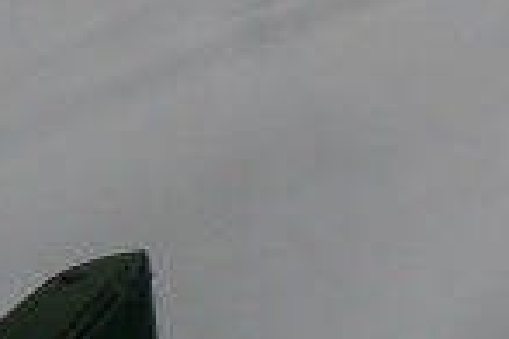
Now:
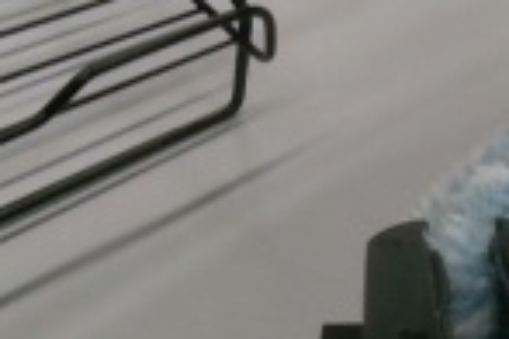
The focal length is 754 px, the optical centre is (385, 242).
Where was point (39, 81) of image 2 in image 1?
out of view
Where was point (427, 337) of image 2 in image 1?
on the gripper
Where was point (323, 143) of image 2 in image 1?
out of view
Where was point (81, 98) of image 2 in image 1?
out of view
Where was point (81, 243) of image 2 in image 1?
out of view
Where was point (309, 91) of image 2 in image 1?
out of view
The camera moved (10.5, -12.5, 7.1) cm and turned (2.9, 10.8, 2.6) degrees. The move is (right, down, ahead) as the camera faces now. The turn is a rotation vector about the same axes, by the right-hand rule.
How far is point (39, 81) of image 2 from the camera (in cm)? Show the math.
Same point in image 1: out of view, so can't triangulate
Depth ≈ 25.3 cm
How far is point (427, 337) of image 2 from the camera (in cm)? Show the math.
Same point in image 1: it moves with the camera, so can't triangulate
Depth ≈ 7.7 cm
